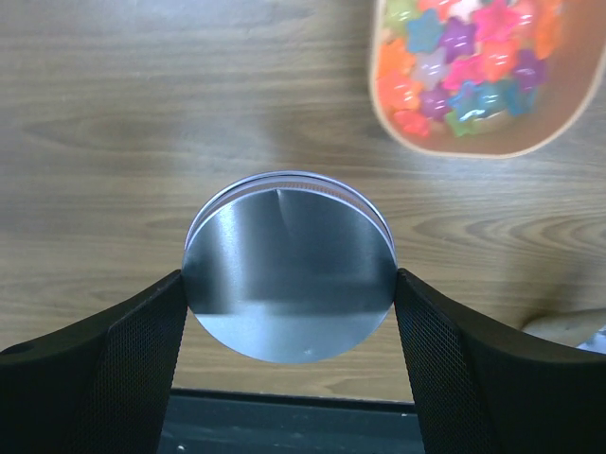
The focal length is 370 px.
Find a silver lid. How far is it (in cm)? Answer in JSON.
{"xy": [291, 269], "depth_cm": 13.5}
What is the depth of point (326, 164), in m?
0.238
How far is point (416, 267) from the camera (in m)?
0.272
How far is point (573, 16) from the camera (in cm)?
17.9
